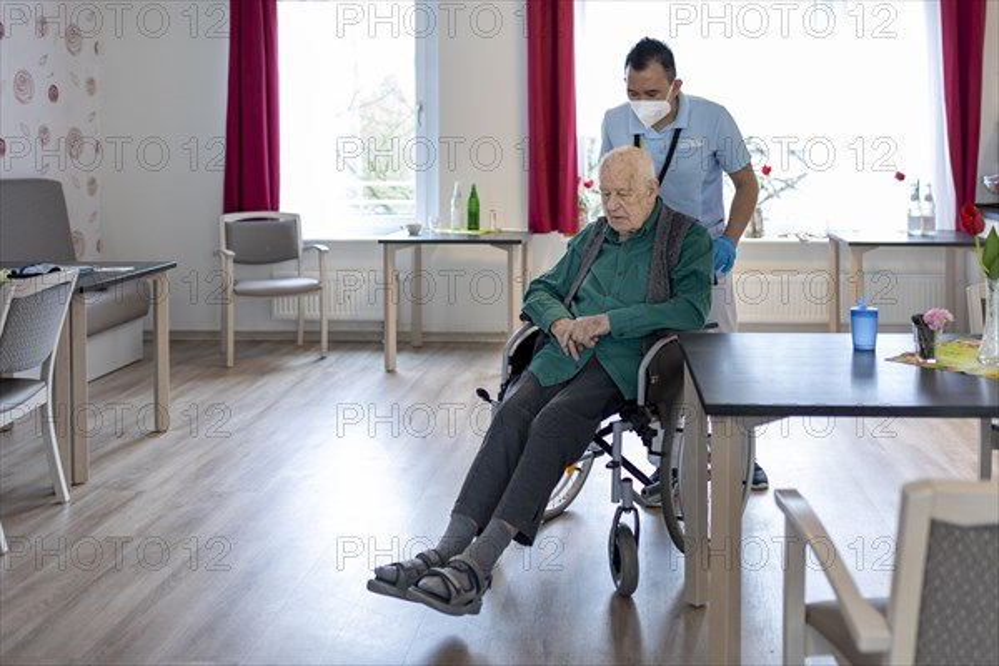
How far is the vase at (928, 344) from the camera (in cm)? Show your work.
Edge pixels: (926, 325), (926, 363)
Actual size ≈ 8.4 cm
Size in the image = 363 - 325 = 38 px
Focal length ≈ 1380 px
Depth = focal length · actual size / size in the image = 1380 · 8.4 / 38 = 305.1 cm
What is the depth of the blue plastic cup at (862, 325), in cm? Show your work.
Edge pixels: (864, 297), (864, 352)
Actual size ≈ 12.7 cm
Size in the image = 352 - 297 = 55 px
Depth = focal length · actual size / size in the image = 1380 · 12.7 / 55 = 318.7 cm
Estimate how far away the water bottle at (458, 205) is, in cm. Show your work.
Edge pixels: (457, 180), (457, 230)
Actual size ≈ 26.2 cm
Size in the image = 230 - 180 = 50 px
Depth = focal length · actual size / size in the image = 1380 · 26.2 / 50 = 723.1 cm
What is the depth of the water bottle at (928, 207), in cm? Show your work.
Edge pixels: (929, 183), (928, 232)
Actual size ≈ 24.4 cm
Size in the image = √((929 - 928)² + (232 - 183)²) = 49 px
Depth = focal length · actual size / size in the image = 1380 · 24.4 / 49 = 687.2 cm
